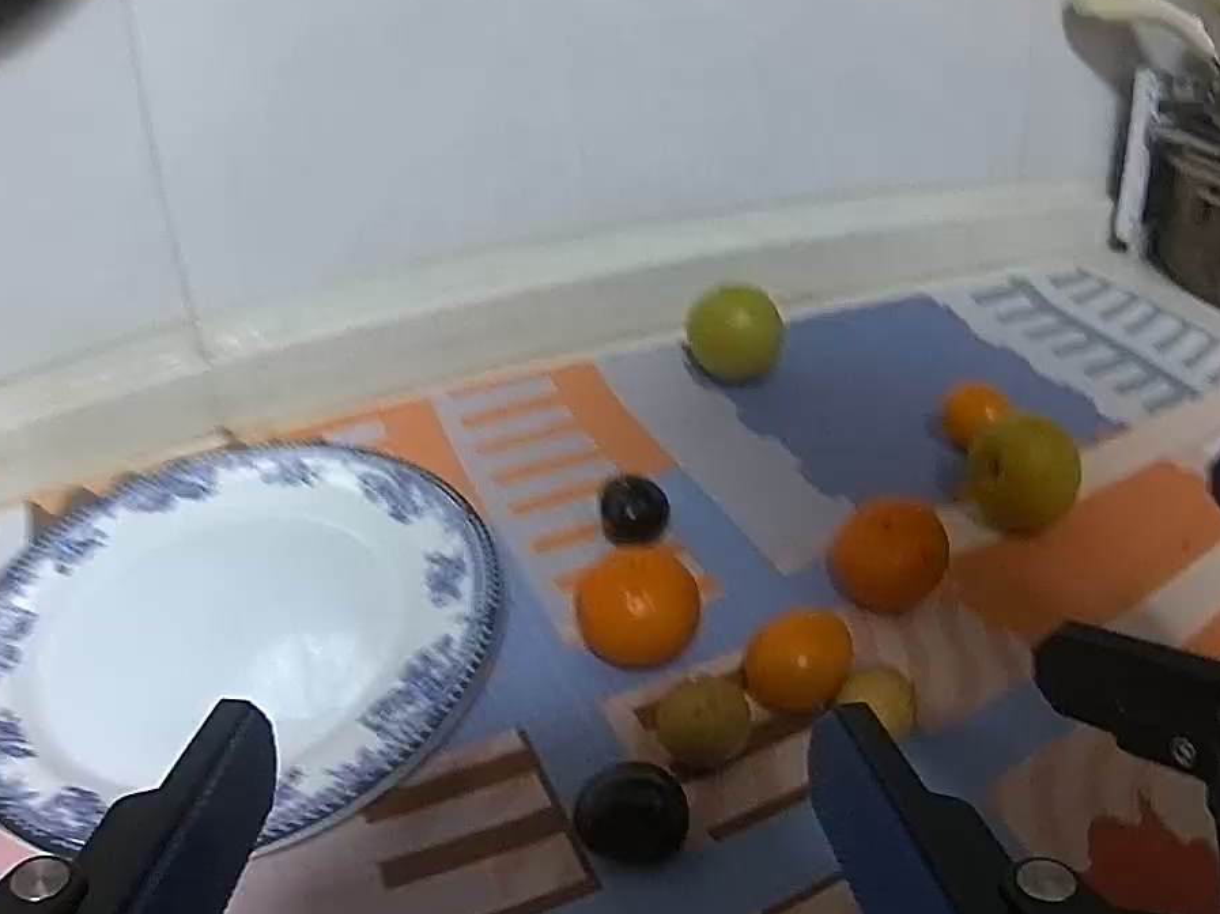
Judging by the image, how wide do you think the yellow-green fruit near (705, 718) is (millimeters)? 27 millimeters.
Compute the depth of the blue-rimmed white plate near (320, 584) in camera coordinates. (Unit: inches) 12.2 inches.
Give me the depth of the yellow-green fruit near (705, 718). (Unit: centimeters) 22.4 centimeters.
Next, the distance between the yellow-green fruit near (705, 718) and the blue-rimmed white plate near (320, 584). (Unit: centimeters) 15.8 centimeters.
